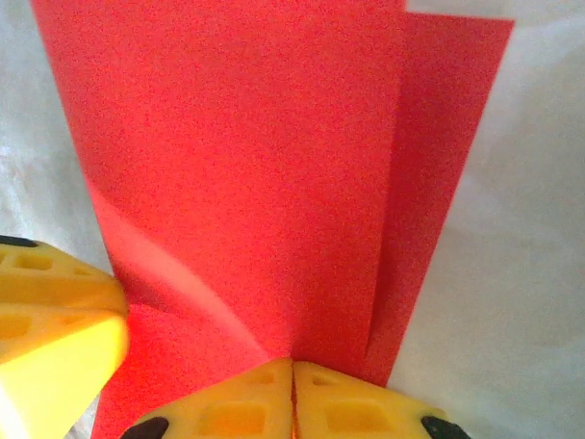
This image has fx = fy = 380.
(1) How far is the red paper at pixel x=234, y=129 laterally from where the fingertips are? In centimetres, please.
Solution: left by 1.5
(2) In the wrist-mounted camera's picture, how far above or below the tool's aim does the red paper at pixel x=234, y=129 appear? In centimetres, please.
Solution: up by 5.6
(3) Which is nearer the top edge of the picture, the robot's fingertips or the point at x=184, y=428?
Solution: the robot's fingertips
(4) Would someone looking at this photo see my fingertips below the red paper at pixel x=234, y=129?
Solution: yes
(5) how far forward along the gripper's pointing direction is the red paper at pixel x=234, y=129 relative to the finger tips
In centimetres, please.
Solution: 2.0
